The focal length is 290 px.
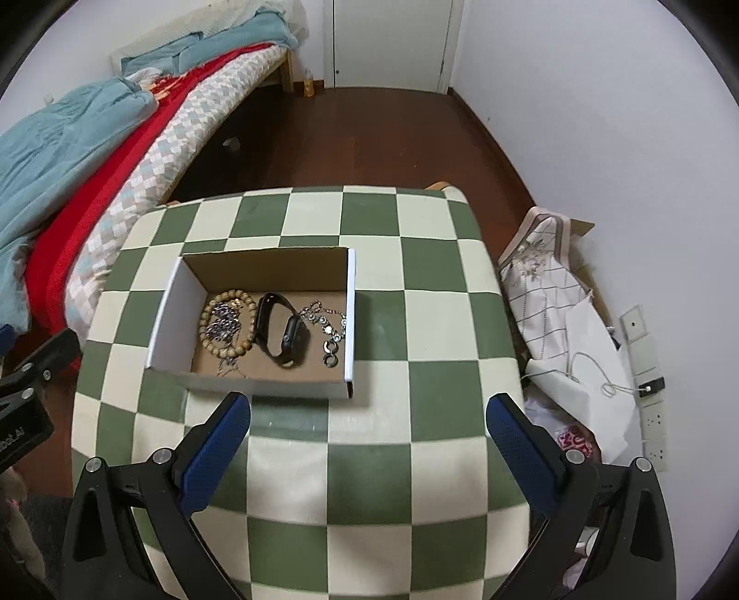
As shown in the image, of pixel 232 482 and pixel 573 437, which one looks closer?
pixel 232 482

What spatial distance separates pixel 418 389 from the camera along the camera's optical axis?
26.4cm

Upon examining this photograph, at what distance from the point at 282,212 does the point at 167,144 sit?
1.590 ft

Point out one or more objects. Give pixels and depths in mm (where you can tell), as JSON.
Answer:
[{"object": "linked silver bracelet", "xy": [328, 328]}, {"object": "black watch band", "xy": [282, 335]}, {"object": "tangled silver chain", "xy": [224, 319]}, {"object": "checkered tablecloth", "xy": [370, 462], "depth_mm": 231}, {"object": "cardboard box", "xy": [269, 271], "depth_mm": 272}]

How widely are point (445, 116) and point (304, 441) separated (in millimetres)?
1924

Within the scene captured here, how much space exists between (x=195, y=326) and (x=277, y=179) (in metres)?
0.999

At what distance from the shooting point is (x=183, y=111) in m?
0.540

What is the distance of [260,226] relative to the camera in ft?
1.148

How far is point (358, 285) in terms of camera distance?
1.029ft

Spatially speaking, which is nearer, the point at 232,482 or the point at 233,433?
the point at 233,433

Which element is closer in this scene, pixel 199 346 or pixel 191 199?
pixel 199 346

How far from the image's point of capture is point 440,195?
1.277ft

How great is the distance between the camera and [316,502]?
0.693 feet

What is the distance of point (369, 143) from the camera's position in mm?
1216

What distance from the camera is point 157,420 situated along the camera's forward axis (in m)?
0.230

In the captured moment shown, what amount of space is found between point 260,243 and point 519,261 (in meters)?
0.596

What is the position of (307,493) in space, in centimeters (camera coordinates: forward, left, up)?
(21.5, 5.4, -16.1)

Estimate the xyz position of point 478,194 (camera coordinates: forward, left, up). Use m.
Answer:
(1.081, -0.476, 0.512)
